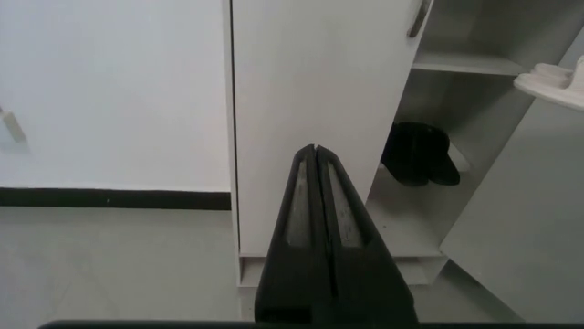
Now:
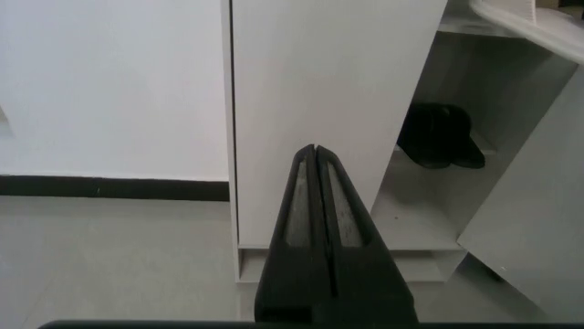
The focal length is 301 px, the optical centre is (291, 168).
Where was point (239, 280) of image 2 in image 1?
[240, 284]
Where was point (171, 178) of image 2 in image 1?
[176, 190]
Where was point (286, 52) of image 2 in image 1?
[281, 94]
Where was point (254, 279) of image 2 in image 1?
[254, 283]
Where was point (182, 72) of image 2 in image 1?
[188, 95]
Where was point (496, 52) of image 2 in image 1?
[472, 79]
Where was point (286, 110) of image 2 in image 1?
[281, 139]
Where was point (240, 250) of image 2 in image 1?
[241, 258]
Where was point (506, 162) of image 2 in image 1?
[479, 179]
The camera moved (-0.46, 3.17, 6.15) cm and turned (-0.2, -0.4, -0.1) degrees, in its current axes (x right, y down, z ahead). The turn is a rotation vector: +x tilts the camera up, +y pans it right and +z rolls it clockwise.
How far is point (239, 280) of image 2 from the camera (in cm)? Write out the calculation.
Match in image 1: (240, 284)
Lens distortion: small
Corrected for the turn = (240, 284) rotated by (0.2, 0.4, 0.1) degrees = (242, 283)
Shift in x = 242 - 239 = 3 px, too small to triangulate
Depth ≈ 64.3 cm
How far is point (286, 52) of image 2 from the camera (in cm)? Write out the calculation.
Match in image 1: (281, 94)
Lens distortion: small
Corrected for the turn = (281, 94) rotated by (0.2, 0.4, 0.1) degrees = (283, 93)
Shift in y = 93 - 52 = 41 px
Pixels from centre = 93 - 168 = -75 px
Depth = (focal length · move down - pixels from centre · move ahead) / shift = (301 · 3.17 - (-75) · 6.15) / 41 = (954.17 - (-461.25)) / 41 = 1415.42 / 41 = 34.5 cm
